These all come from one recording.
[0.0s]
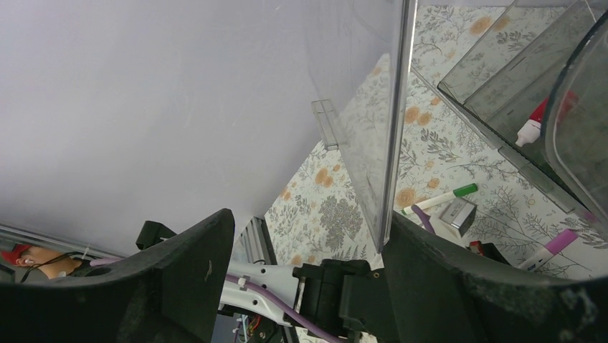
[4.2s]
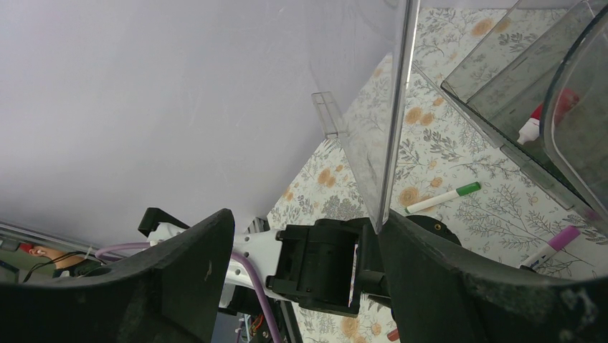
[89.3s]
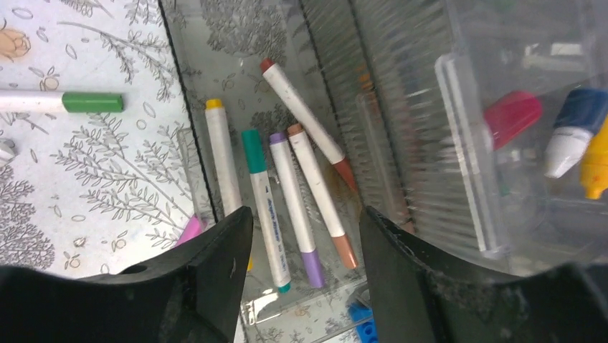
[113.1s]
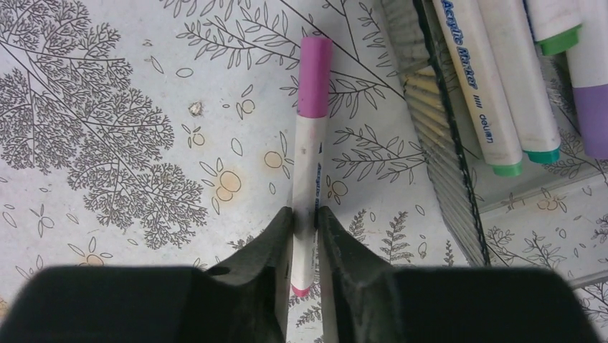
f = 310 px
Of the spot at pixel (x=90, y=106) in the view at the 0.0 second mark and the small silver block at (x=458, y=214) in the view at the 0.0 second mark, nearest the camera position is the small silver block at (x=458, y=214) in the view at the 0.0 second mark.
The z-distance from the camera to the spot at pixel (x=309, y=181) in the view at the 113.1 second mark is fourteen centimetres.
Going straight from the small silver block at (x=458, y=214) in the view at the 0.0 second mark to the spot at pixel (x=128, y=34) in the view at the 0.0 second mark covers seventy-three centimetres.
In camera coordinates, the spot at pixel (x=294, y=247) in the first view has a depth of seventy-three centimetres.
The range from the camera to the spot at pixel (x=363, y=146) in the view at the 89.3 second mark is seventeen centimetres.
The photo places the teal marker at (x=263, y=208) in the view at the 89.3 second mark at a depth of twenty-two centimetres.
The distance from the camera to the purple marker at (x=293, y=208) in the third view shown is twenty-three centimetres.
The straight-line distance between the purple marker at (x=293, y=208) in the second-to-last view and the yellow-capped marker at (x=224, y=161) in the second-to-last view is six centimetres.
